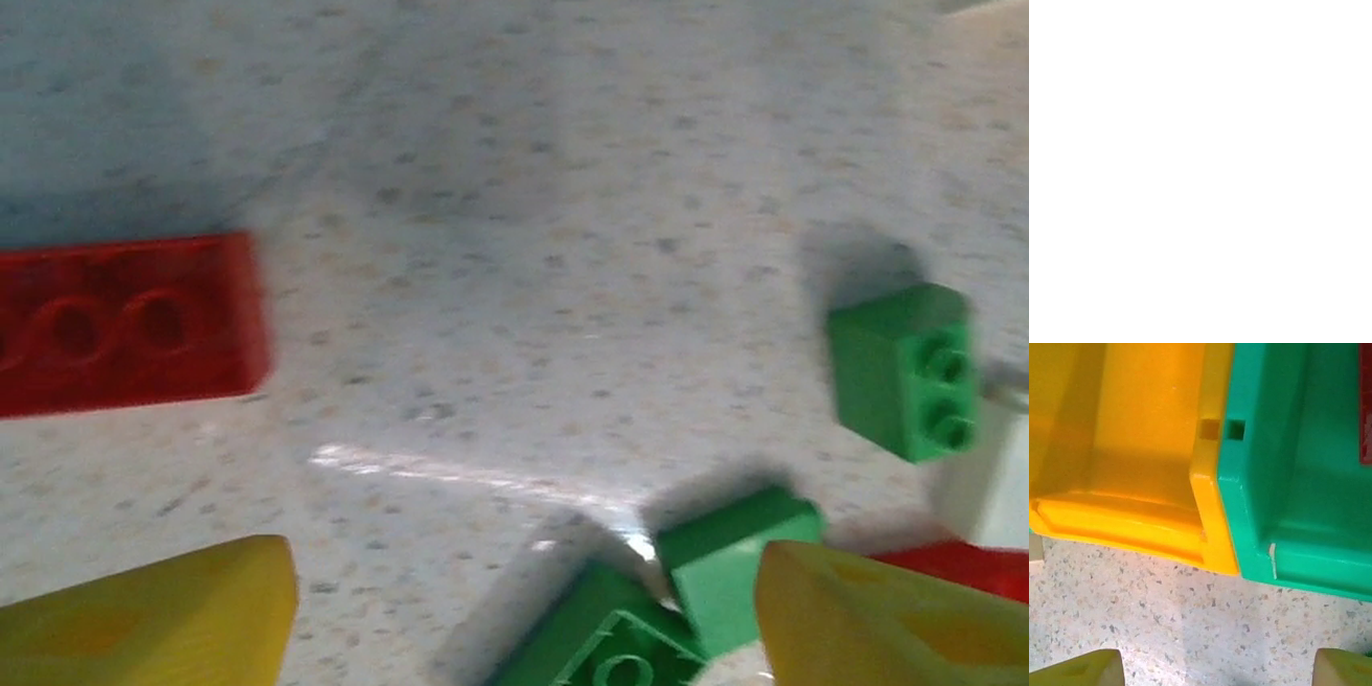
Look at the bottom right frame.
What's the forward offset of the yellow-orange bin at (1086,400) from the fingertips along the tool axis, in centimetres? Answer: About 16.7 cm, forward only.
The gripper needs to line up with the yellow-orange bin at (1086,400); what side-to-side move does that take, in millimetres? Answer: 73 mm to the left, roughly.
